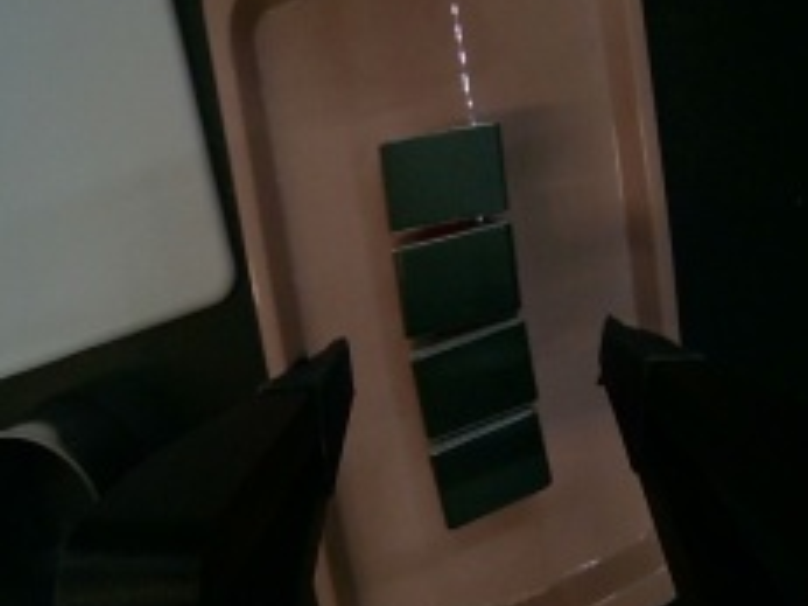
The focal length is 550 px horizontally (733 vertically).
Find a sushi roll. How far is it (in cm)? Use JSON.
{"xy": [463, 320], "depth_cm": 17.6}
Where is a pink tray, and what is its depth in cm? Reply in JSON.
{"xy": [421, 26], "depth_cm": 20.2}
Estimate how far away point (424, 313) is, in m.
0.174
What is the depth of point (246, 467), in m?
0.085
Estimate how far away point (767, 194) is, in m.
0.228
